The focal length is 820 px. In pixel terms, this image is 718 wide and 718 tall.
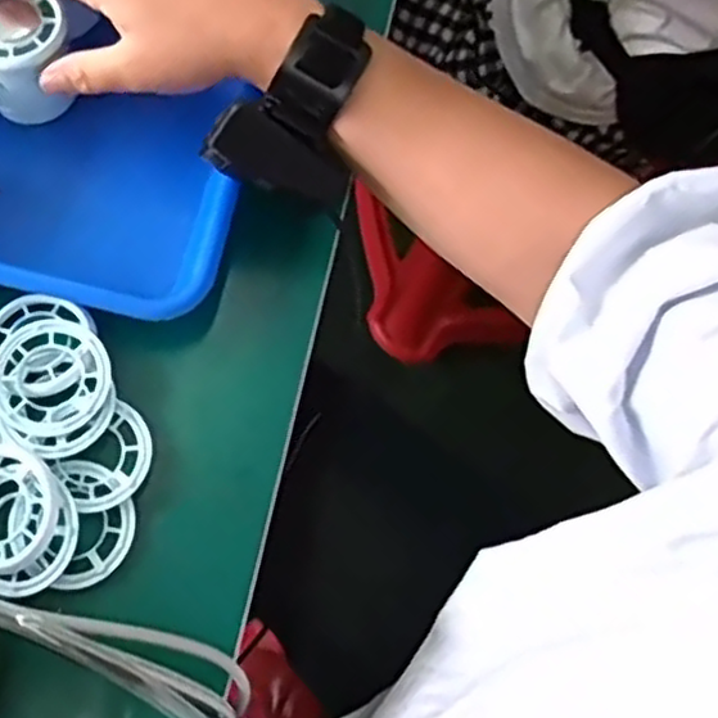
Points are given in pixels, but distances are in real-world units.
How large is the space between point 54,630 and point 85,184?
246 mm

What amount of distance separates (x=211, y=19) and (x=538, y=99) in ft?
1.35

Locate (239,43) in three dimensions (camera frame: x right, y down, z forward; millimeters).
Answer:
(-57, -148, 372)

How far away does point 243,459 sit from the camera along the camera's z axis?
46.4cm

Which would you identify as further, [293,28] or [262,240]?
[262,240]

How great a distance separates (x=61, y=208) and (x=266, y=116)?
137 millimetres

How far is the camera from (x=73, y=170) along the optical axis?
440mm

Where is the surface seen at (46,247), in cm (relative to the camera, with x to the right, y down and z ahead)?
(-17.5, -6.2, 43.1)

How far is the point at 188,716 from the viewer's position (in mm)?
333

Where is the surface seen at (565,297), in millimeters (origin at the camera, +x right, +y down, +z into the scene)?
(84, -27, 366)

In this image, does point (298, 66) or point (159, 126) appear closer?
point (298, 66)

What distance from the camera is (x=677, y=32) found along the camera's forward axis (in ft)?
2.08

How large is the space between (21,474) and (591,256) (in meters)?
0.27

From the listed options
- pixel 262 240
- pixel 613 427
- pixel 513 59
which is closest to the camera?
pixel 613 427

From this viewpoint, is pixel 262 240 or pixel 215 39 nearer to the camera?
pixel 215 39

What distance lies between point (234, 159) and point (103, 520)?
181mm

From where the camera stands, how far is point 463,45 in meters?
0.75

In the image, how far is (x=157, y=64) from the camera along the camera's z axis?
0.38 m

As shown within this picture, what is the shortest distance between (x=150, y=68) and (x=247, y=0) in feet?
0.18

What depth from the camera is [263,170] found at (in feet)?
1.28

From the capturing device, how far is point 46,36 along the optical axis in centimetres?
39.4

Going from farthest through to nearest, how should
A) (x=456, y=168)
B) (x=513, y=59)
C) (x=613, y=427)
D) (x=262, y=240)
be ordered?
(x=513, y=59) → (x=262, y=240) → (x=456, y=168) → (x=613, y=427)

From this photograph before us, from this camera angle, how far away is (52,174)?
1.426ft
